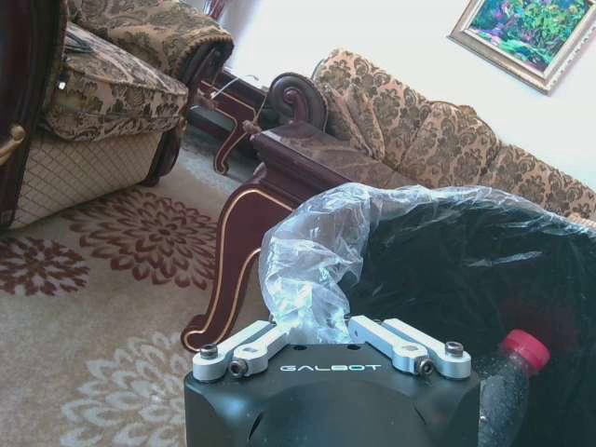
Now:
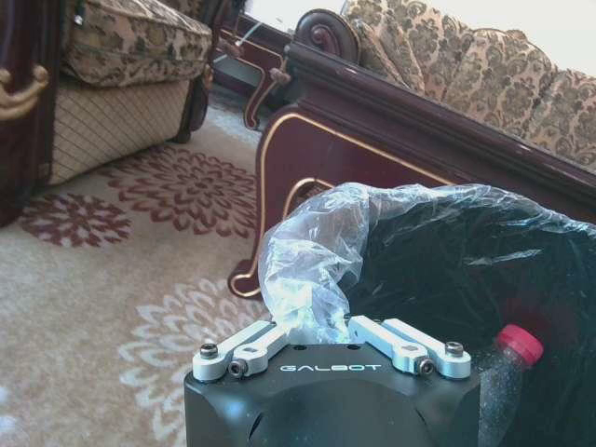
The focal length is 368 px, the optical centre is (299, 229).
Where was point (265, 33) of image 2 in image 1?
[241, 87]
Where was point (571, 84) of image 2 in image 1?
[512, 158]
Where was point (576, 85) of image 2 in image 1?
[517, 159]
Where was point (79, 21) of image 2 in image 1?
[62, 87]
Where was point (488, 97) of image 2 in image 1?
[442, 162]
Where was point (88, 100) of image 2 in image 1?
[61, 151]
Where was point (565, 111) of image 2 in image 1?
[508, 181]
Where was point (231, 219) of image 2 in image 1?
[191, 269]
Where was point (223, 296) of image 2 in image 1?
[174, 351]
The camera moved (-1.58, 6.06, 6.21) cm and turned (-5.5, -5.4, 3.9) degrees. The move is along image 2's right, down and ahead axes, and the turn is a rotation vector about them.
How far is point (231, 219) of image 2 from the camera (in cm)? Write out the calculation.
Match in image 1: (191, 269)
Lens distortion: small
Corrected for the turn = (191, 269) rotated by (5.5, 5.4, -3.9) degrees = (230, 239)
Shift in y = 239 - 219 = 20 px
Pixels from centre = 239 - 229 = 10 px
Depth = (focal length * move down - pixels from centre * move ahead) / shift = (368 * 6.06 - 10 * 6.21) / 20 = (2230.08 - 62.1) / 20 = 2167.98 / 20 = 108.4 cm
